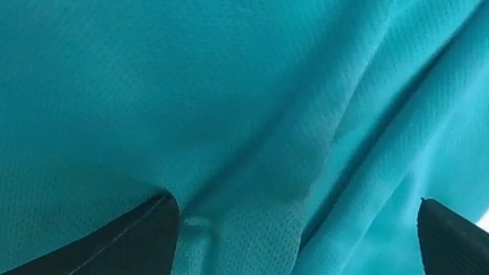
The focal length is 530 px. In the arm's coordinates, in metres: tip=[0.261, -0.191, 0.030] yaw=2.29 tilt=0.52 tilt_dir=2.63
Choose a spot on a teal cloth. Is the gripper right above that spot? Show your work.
Teal cloth: pixel (300, 27)
Where the gripper would land: (279, 192)
Gap right in the image ≈ 0.010 m
Gap up in the image ≈ 0.047 m
Image right, in the arm's axes = (cos(yaw), sin(yaw)) = (cos(2.29), sin(2.29)) = (-0.659, 0.752)
Image up, in the arm's axes = (-sin(yaw), cos(yaw)) = (-0.752, -0.659)
Move = gap right * image right + gap up * image up = 0.010 * (-0.659, 0.752) + 0.047 * (-0.752, -0.659) = (-0.042, -0.023) m
Target = tip + move = (0.261, -0.191) + (-0.042, -0.023) = (0.219, -0.214) m
Length of the move = sqrt((-0.042)^2 + (-0.023)^2) = 0.048 m
Lined up (within 0.02 m)? 0.048 >= 0.02, so no
